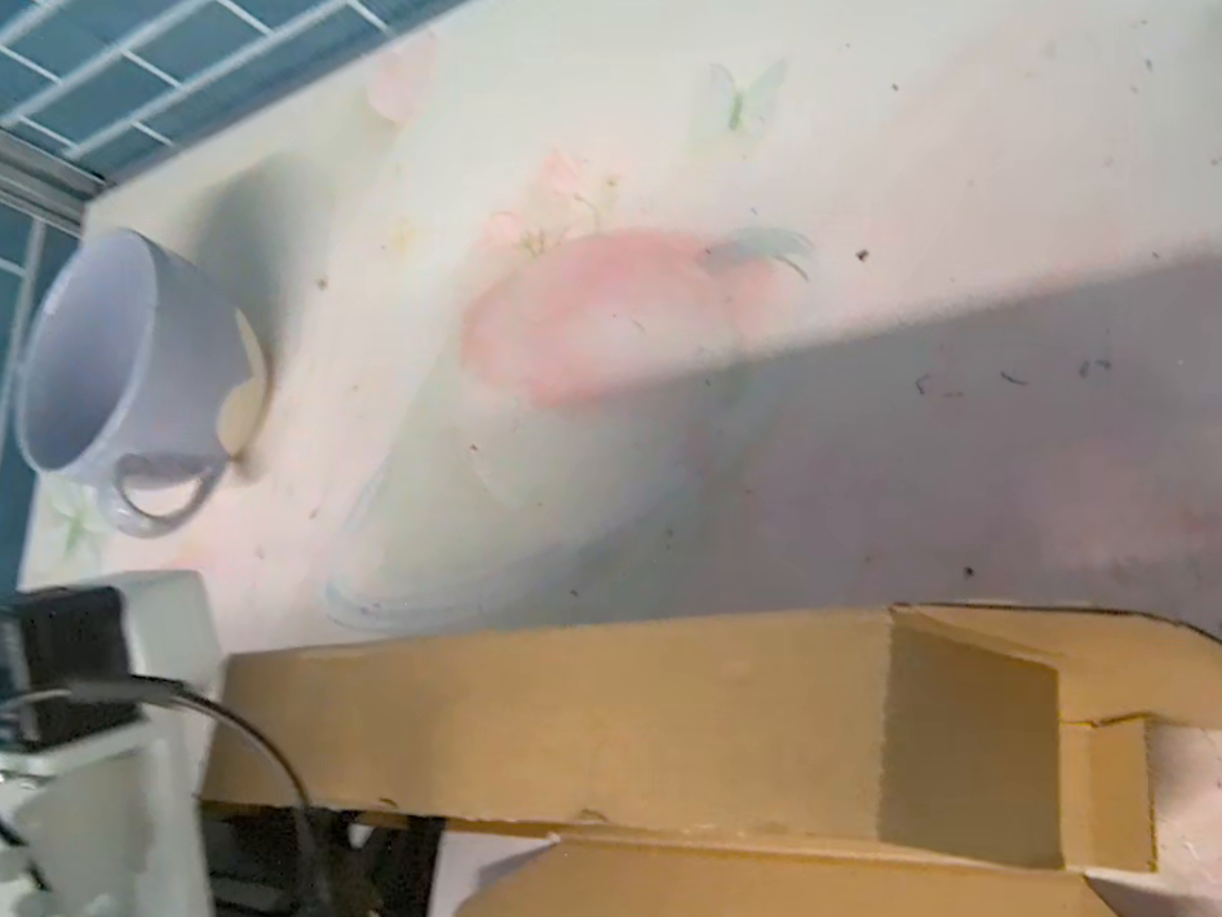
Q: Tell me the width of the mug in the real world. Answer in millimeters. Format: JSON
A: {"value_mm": 128}
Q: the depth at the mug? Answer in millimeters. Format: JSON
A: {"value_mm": 489}
